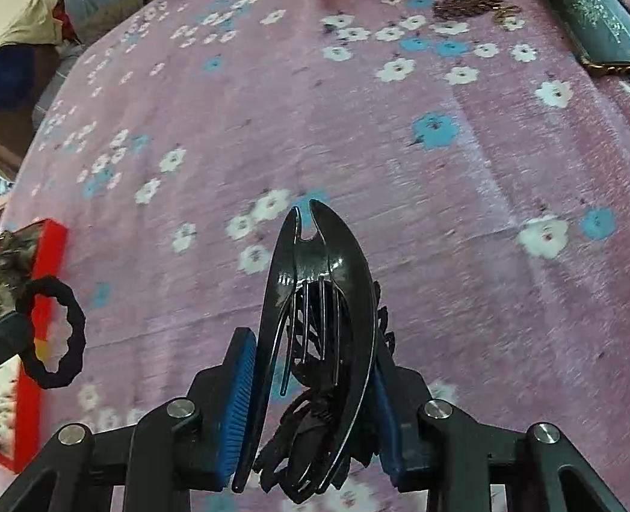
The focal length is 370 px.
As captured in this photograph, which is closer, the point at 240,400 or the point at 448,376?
the point at 240,400

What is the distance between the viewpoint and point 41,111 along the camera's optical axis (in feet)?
4.328

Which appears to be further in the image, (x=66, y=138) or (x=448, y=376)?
(x=66, y=138)

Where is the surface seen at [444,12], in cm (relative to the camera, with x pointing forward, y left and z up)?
(22.3, -10.0, 18.2)

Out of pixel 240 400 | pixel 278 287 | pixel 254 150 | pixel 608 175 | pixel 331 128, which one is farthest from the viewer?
pixel 254 150

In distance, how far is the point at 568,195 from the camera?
0.155 metres

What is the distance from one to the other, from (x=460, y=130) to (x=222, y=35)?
0.290 m

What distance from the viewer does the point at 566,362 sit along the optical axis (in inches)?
5.19

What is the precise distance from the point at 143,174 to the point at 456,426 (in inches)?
12.35

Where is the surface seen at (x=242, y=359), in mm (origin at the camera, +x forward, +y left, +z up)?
(100, 20, -29)

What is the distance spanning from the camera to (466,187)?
180mm

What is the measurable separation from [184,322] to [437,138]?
7.45 inches

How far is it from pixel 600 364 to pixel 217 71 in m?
0.368

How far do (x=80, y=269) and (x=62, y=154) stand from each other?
23.4 centimetres

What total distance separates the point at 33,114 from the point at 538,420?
2.073 m

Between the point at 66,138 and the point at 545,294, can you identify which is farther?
the point at 66,138

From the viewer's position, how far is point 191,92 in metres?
0.317

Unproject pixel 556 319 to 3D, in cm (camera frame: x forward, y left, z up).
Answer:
(14.0, -10.9, -3.0)

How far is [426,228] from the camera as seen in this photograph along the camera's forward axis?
0.181 metres

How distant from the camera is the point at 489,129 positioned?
0.605 ft

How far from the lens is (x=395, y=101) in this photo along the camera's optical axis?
0.217m

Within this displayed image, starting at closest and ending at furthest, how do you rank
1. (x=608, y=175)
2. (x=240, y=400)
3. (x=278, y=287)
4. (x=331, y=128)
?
(x=240, y=400) → (x=278, y=287) → (x=608, y=175) → (x=331, y=128)

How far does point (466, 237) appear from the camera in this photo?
0.562 ft
